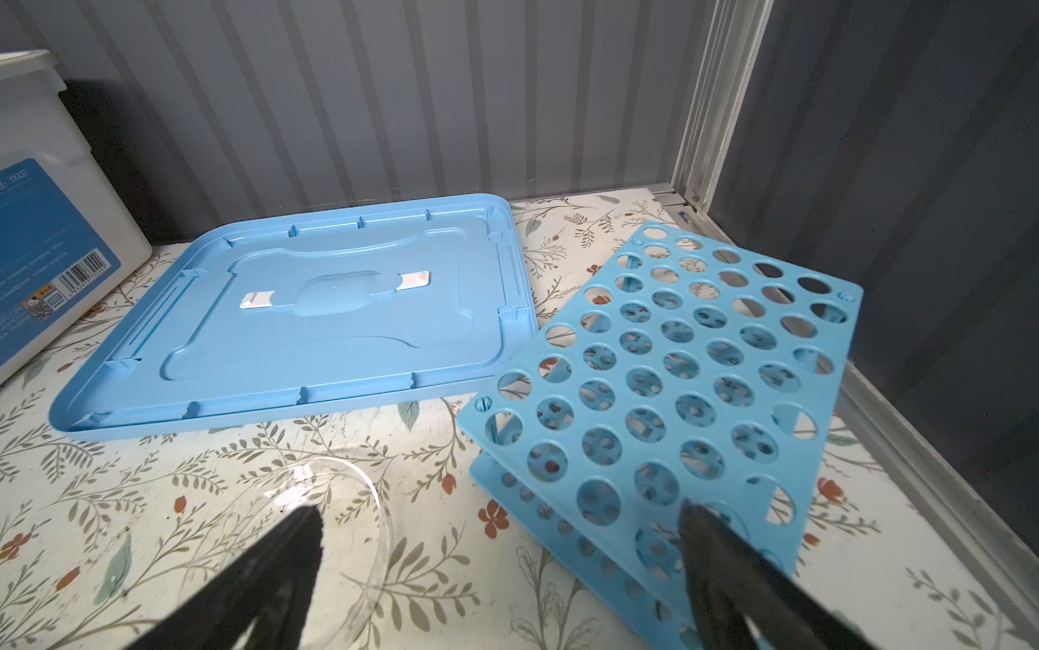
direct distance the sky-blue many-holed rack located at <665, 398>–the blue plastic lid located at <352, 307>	9.8 inches
